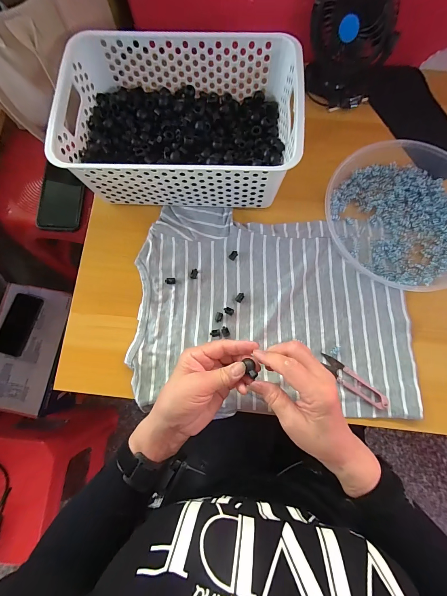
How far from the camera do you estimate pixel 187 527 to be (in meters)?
0.235

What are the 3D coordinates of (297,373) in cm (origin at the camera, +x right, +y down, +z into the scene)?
(7.4, 7.5, 27.4)

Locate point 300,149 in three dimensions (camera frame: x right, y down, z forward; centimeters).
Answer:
(9.0, -17.4, 32.4)

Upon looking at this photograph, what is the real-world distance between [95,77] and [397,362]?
0.598 m

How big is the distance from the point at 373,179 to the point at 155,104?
35.3 cm

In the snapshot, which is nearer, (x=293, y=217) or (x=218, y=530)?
(x=218, y=530)

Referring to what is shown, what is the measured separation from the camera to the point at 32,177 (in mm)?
611

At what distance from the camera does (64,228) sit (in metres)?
0.516

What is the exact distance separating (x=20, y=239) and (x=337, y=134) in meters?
0.671

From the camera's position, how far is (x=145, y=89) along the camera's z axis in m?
0.430

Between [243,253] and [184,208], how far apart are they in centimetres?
11.8

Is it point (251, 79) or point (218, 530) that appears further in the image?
point (251, 79)

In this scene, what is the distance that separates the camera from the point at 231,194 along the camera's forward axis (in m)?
0.386

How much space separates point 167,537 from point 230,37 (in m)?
0.568

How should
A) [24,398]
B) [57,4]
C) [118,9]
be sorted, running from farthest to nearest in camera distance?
[24,398] → [118,9] → [57,4]

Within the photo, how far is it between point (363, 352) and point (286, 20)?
0.517m

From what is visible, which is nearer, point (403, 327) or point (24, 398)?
point (403, 327)

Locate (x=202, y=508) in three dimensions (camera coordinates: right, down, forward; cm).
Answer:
(-2.0, 19.6, 25.7)

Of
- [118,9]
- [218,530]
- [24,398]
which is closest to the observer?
[218,530]

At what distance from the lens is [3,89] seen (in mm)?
445

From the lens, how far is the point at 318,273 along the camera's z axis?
40.9 centimetres

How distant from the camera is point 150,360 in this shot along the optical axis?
388 mm

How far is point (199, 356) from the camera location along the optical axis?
31.9 centimetres
